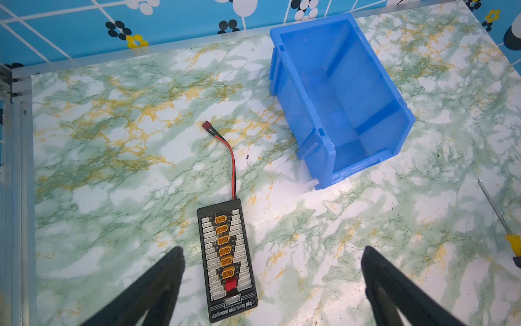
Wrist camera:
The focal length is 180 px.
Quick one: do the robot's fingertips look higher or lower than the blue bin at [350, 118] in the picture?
Lower
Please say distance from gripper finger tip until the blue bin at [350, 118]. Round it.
About 35 cm
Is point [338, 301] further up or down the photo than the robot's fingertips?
Down
